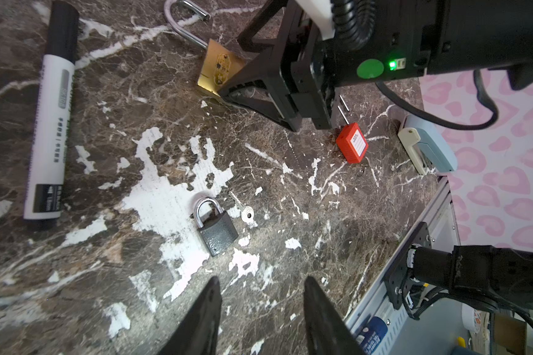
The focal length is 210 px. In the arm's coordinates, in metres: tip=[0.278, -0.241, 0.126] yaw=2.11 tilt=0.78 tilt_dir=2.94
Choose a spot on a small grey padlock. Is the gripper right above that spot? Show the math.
Small grey padlock: at (218, 232)
Spot straight below the gripper: (187, 238)
Error right in the image ≈ 0.025 m
Error up in the image ≈ 0.003 m
Image right, in the arm's axes = (cos(yaw), sin(yaw)) = (cos(2.11), sin(2.11)) = (-0.513, 0.858)
Image up, in the arm's axes = (-sin(yaw), cos(yaw)) = (-0.858, -0.513)
Move = error right × image right + error up × image up = 0.025 × (-0.513, 0.858) + 0.003 × (-0.858, -0.513) = (-0.015, 0.020) m
Target = tip + move = (0.278, -0.241) + (-0.015, 0.020) = (0.263, -0.221) m
Length of the move = √((-0.015)² + 0.020²) = 0.025 m
Lined up (within 0.02 m)? 0.025 ≥ 0.02, so no
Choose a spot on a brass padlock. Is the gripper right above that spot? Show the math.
Brass padlock: at (222, 64)
Spot straight below the gripper: (187, 238)
Error right in the image ≈ 0.024 m
Error up in the image ≈ 0.155 m
Image right, in the arm's axes = (cos(yaw), sin(yaw)) = (cos(2.11), sin(2.11)) = (-0.513, 0.858)
Image up, in the arm's axes = (-sin(yaw), cos(yaw)) = (-0.858, -0.513)
Move = error right × image right + error up × image up = 0.024 × (-0.513, 0.858) + 0.155 × (-0.858, -0.513) = (-0.145, -0.059) m
Target = tip + move = (0.278, -0.241) + (-0.145, -0.059) = (0.133, -0.300) m
Length of the move = √((-0.145)² + (-0.059)²) = 0.157 m
Lined up (within 0.02 m)? 0.157 ≥ 0.02, so no
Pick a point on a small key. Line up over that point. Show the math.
Small key: at (247, 211)
Spot straight below the gripper: (187, 238)
Error right in the image ≈ 0.063 m
Error up in the image ≈ 0.018 m
Image right, in the arm's axes = (cos(yaw), sin(yaw)) = (cos(2.11), sin(2.11)) = (-0.513, 0.858)
Image up, in the arm's axes = (-sin(yaw), cos(yaw)) = (-0.858, -0.513)
Move = error right × image right + error up × image up = 0.063 × (-0.513, 0.858) + 0.018 × (-0.858, -0.513) = (-0.048, 0.045) m
Target = tip + move = (0.278, -0.241) + (-0.048, 0.045) = (0.230, -0.196) m
Length of the move = √((-0.048)² + 0.045²) = 0.066 m
Lined up before moving (within 0.02 m)? 0.066 ≥ 0.02, so no
